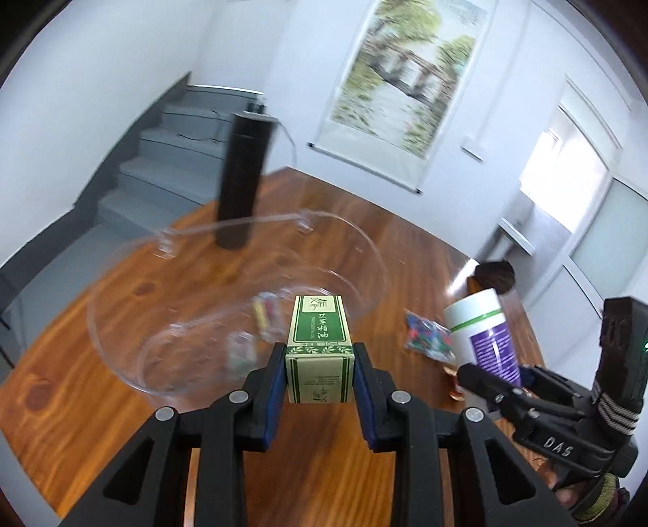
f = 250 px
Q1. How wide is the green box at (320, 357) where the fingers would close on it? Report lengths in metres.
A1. 0.028 metres

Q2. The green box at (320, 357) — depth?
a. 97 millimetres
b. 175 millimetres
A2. a. 97 millimetres

